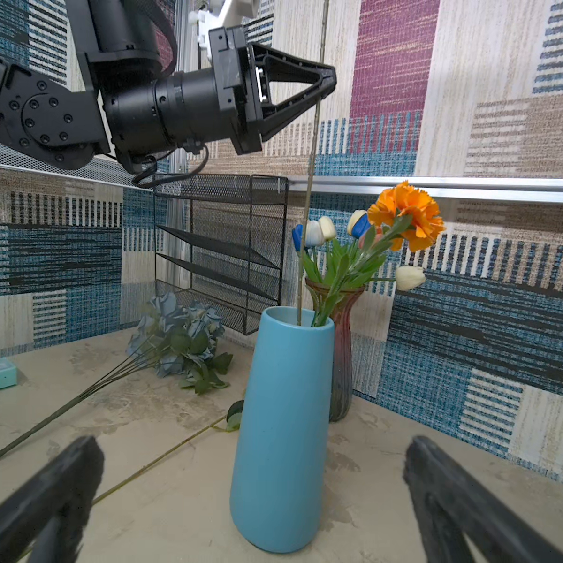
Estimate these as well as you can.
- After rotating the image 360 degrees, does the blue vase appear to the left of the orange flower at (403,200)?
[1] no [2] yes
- [2]
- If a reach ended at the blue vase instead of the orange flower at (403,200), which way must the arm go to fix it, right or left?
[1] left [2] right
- [2]
